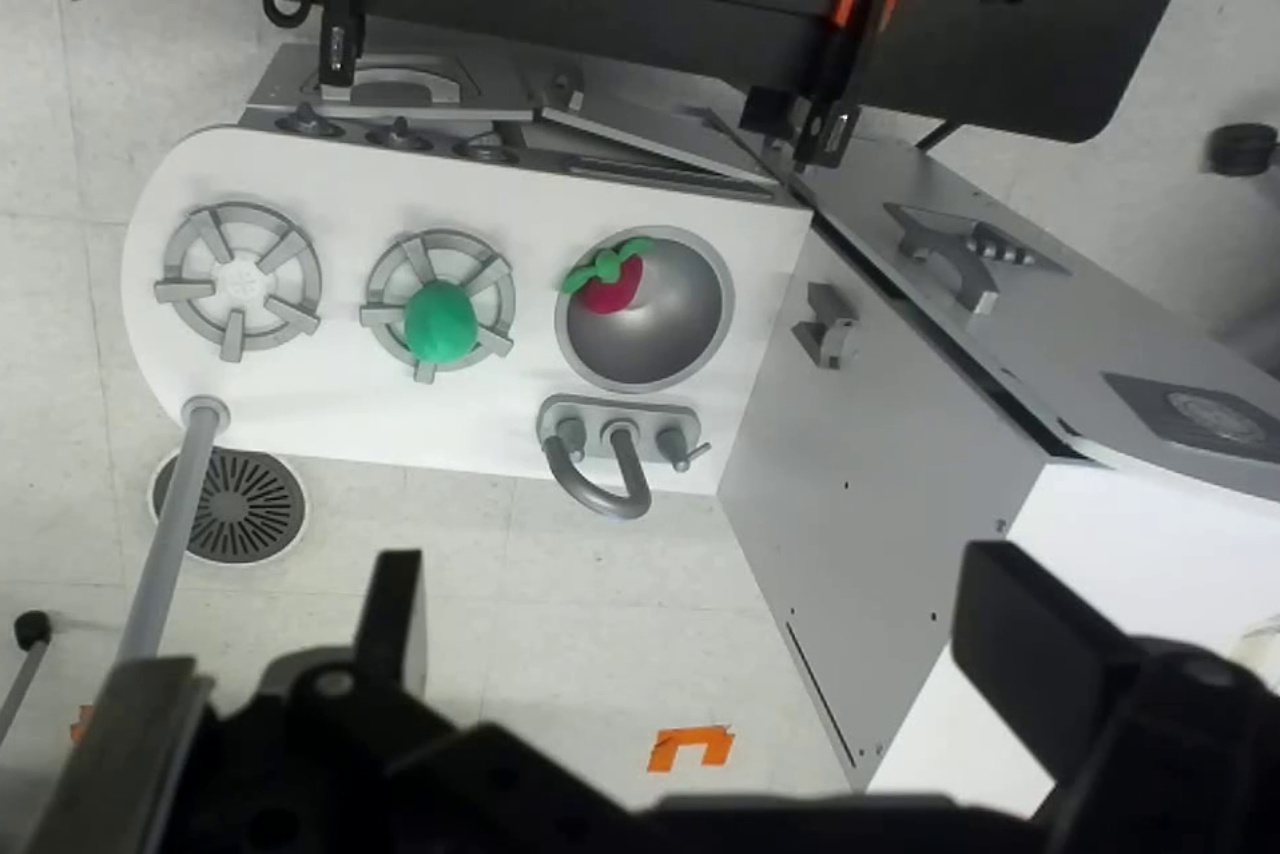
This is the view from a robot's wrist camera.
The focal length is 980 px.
Check whether the width of the green ball is under 200 mm. -> yes
The sink near (675, 322) is how far from the red-and-green toy near (608, 289)? (in mm) -> 76 mm
I'd like the distance from the camera to the red-and-green toy. (in mm) -> 879 mm
